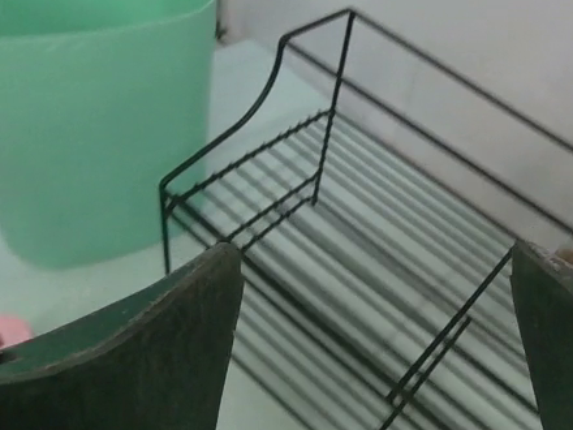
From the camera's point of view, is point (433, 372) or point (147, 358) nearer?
point (147, 358)

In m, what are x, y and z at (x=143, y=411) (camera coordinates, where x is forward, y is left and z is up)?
(0.093, 0.022, -0.030)

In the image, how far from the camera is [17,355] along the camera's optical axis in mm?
85

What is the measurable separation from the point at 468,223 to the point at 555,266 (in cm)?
54.0

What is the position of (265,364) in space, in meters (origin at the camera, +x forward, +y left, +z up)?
(0.508, 0.016, -0.131)

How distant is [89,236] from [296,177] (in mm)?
235

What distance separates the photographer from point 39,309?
0.530 meters

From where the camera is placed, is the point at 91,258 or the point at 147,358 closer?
the point at 147,358

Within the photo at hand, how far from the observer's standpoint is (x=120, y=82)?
402 millimetres

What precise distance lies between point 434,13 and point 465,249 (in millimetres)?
258

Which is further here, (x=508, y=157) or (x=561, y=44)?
(x=508, y=157)

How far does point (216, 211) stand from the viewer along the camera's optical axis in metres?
0.616

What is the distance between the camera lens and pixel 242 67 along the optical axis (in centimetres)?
77.8

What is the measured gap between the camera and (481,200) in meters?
0.638

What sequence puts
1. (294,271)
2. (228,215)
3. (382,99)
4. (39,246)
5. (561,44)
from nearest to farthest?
(561,44) < (39,246) < (294,271) < (228,215) < (382,99)

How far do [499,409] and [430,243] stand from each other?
192 mm

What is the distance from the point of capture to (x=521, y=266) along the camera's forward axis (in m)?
0.132

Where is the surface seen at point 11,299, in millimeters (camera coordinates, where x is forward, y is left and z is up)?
(534, 236, -72)

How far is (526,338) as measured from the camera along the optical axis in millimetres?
130

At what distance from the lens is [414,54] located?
0.556 metres

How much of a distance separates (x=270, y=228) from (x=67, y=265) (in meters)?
0.190

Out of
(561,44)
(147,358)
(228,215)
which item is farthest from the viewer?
(228,215)
